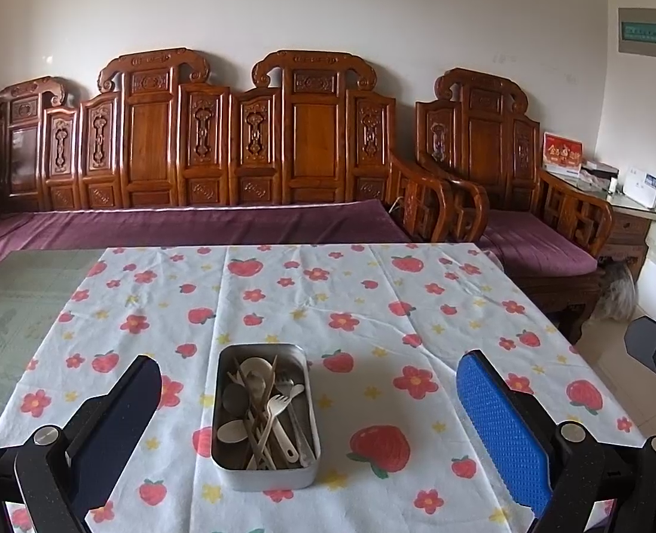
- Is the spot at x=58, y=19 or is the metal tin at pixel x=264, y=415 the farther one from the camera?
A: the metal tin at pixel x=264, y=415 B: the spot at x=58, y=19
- B
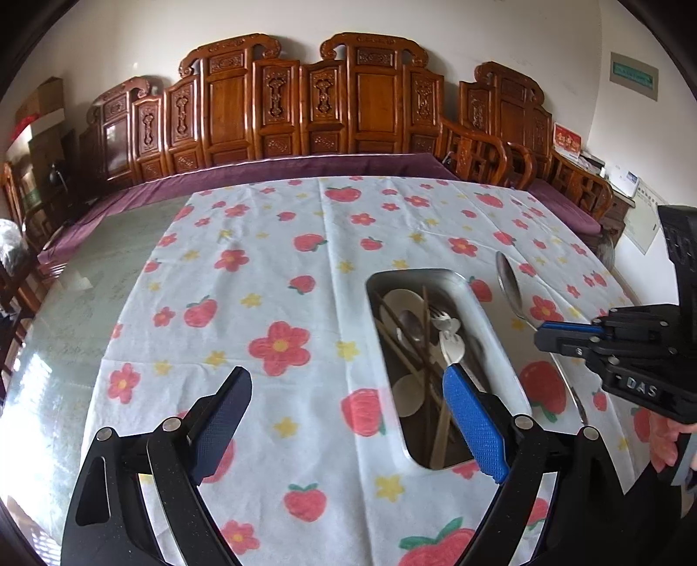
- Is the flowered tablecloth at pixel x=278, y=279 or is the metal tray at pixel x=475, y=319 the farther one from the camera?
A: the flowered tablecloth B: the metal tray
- A
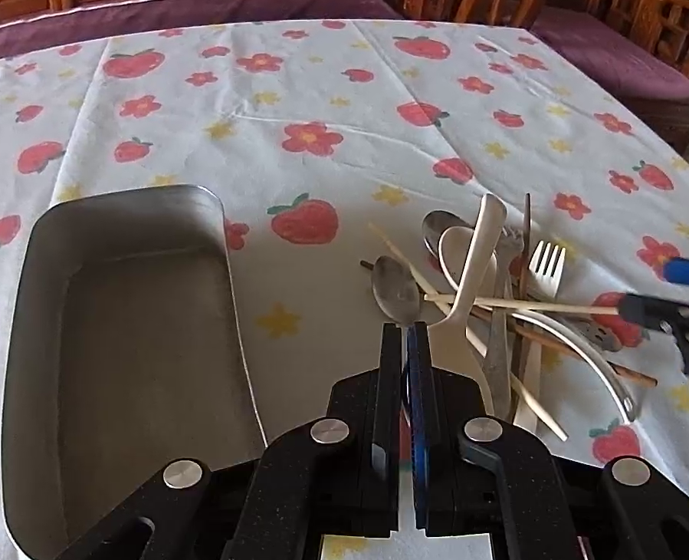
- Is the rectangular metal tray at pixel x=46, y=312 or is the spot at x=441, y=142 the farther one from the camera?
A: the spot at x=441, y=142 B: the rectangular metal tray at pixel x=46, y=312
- A
